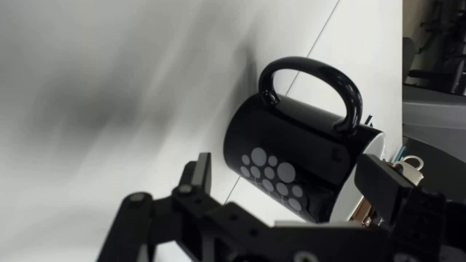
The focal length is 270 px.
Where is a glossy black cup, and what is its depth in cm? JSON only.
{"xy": [293, 146], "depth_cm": 19.1}
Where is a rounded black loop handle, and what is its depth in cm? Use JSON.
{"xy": [304, 64], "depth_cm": 17.4}
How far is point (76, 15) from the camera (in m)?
0.115
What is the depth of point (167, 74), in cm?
15.8
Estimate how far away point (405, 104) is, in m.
0.824
